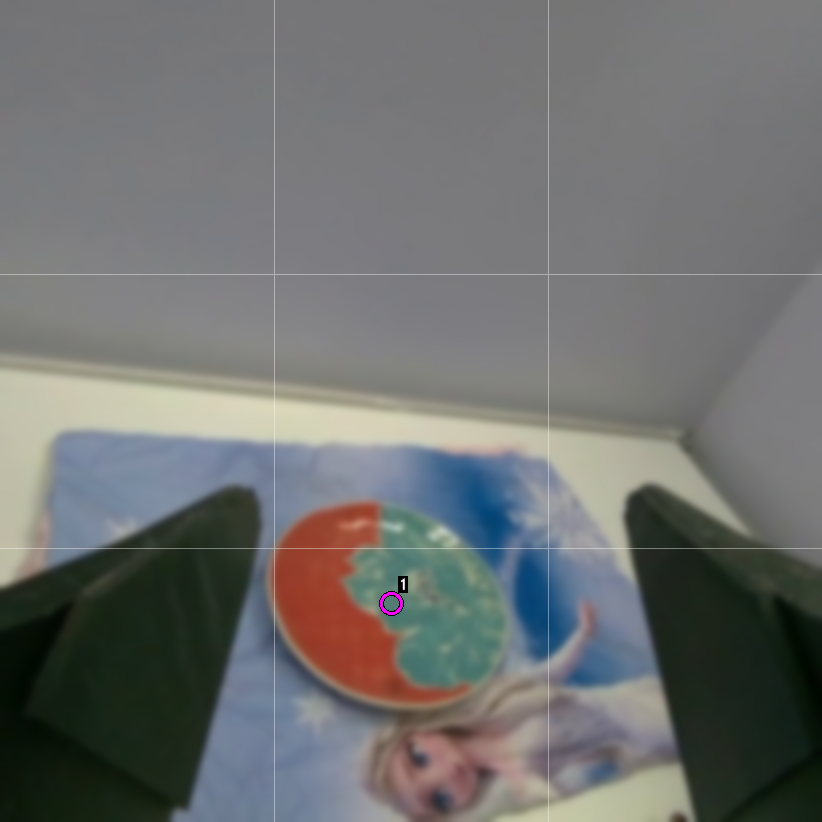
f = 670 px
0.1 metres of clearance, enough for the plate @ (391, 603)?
No.
